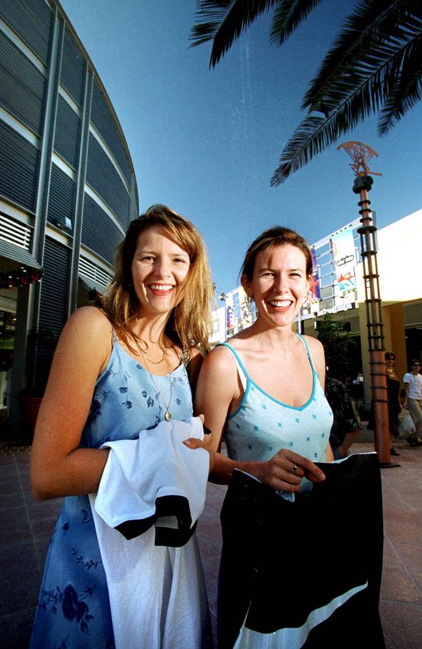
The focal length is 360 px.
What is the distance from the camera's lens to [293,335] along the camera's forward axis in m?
1.70

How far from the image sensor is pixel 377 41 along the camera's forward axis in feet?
12.4

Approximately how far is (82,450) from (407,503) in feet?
14.8

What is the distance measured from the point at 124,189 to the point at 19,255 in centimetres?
853

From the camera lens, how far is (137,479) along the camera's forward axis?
0.88 metres

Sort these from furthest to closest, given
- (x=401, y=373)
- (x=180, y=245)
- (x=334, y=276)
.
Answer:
(x=334, y=276), (x=401, y=373), (x=180, y=245)

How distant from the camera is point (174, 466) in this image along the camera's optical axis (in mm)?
902

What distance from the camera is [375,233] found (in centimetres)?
637

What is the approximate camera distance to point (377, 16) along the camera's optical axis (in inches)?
146

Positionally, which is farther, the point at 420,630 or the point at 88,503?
the point at 420,630

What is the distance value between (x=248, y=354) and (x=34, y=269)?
733 centimetres

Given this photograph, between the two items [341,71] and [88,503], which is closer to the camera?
[88,503]

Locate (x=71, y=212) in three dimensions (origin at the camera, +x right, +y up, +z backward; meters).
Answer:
(-4.01, 3.23, -10.28)

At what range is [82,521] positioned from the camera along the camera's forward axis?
1.04 metres

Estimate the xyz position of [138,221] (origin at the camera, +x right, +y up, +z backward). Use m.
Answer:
(-0.28, 0.40, -1.37)

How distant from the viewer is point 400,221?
12.4m

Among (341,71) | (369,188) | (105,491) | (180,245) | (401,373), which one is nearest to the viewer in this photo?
(105,491)

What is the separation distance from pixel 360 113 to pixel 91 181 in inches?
368

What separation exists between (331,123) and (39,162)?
755 centimetres

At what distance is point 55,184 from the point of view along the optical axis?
9.65m

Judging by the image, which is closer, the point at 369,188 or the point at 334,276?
the point at 369,188

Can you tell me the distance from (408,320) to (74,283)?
1253cm

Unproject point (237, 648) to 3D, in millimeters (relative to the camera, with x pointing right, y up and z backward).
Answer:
(65, -781, -861)
